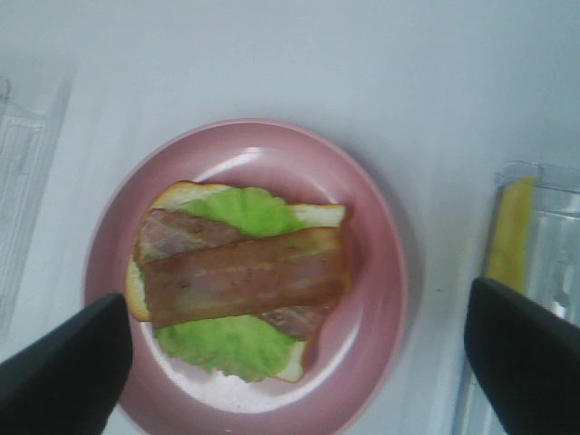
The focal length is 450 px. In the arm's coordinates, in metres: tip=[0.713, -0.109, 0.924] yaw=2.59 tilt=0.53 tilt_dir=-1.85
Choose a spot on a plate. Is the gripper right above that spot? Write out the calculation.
Plate: at (169, 396)
Going straight down, the gripper lands at: (323, 291)
Gap right in the picture ≈ -0.098 m
Gap up in the picture ≈ -0.066 m
Picture right, in the arm's axes = (cos(yaw), sin(yaw)) = (cos(2.59), sin(2.59)) = (-0.852, 0.524)
Picture up, in the arm's axes = (-sin(yaw), cos(yaw)) = (-0.524, -0.852)
Move = gap right * picture right + gap up * picture up = -0.098 * (-0.852, 0.524) + (-0.066) * (-0.524, -0.852) = (0.118, 0.005) m
New position = tip + move = (0.713, -0.109) + (0.118, 0.005) = (0.831, -0.104) m
Distance to move = sqrt(0.118^2 + 0.005^2) = 0.118 m
Lined up (within 0.02 m)? 0.118 >= 0.02, so no
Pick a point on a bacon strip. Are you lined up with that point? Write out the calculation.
Bacon strip: at (245, 276)
Going straight down, the gripper lands at: (323, 291)
Gap right in the picture ≈ -0.046 m
Gap up in the picture ≈ 0.008 m
Picture right, in the arm's axes = (cos(yaw), sin(yaw)) = (cos(2.59), sin(2.59)) = (-0.852, 0.524)
Picture up, in the arm's axes = (-sin(yaw), cos(yaw)) = (-0.524, -0.852)
Move = gap right * picture right + gap up * picture up = -0.046 * (-0.852, 0.524) + 0.008 * (-0.524, -0.852) = (0.035, -0.031) m
New position = tip + move = (0.713, -0.109) + (0.035, -0.031) = (0.748, -0.140) m
Distance to move = sqrt(0.035^2 + (-0.031)^2) = 0.047 m
Lined up (within 0.02 m)? 0.047 >= 0.02, so no
